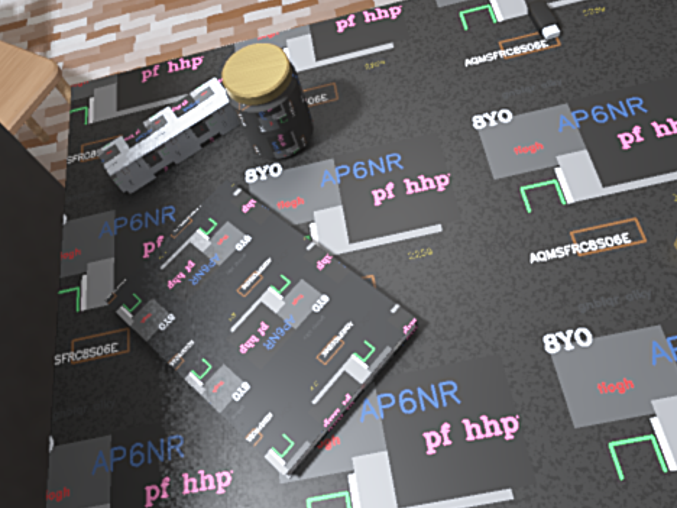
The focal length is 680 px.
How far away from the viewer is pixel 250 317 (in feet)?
1.987

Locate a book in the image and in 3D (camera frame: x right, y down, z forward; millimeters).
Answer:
[262, 323], at (-68, 62, 601)

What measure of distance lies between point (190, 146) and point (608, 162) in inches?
16.35

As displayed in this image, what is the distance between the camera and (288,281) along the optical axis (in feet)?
2.019

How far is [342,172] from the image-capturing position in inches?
26.73

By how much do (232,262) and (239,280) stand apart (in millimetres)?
20

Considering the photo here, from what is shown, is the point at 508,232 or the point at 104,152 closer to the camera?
the point at 508,232

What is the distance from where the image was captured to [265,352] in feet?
1.930

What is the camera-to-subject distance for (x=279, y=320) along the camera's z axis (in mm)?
599

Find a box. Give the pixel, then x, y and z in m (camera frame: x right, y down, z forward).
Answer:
[169, 136], at (-0.173, -0.119, 0.688)

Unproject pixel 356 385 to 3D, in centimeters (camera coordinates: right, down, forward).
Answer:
(1.4, 10.8, 56.1)

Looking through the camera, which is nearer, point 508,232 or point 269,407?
point 269,407

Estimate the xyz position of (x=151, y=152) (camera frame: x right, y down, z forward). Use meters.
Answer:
(-0.192, -0.103, 0.688)

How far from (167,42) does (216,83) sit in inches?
62.88

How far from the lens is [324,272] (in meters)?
0.613

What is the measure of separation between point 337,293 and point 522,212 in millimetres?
186

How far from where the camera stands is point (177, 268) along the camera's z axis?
643 millimetres

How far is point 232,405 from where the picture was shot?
0.572 meters

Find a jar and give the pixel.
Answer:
(268,100)

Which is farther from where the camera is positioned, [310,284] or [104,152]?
[104,152]
